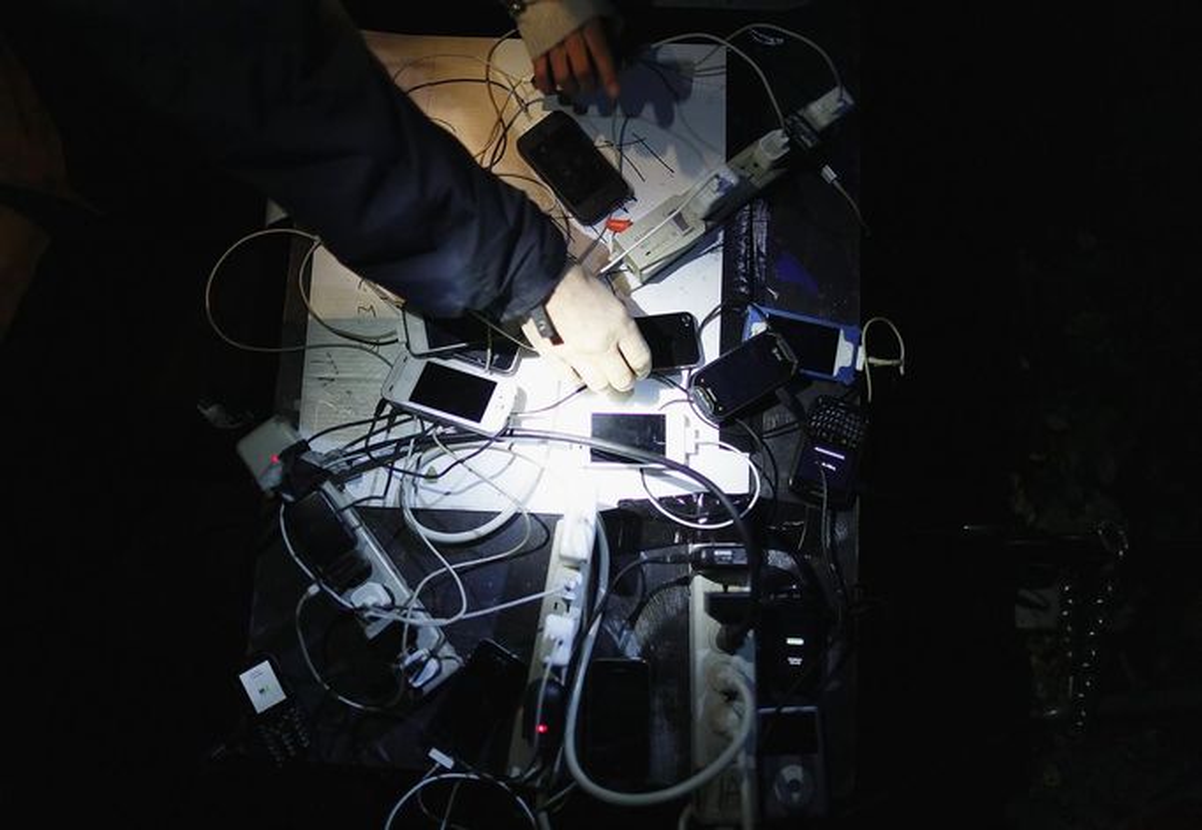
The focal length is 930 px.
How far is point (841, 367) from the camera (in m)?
0.941
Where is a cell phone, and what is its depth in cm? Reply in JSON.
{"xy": [450, 393], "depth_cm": 90.1}
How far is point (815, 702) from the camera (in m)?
0.896
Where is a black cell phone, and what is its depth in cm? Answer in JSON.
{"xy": [617, 721], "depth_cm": 86.1}
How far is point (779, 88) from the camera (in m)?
1.015
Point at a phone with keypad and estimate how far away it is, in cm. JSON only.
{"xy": [831, 453], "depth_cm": 92.1}
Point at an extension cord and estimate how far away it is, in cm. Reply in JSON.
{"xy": [559, 608], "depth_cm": 87.9}
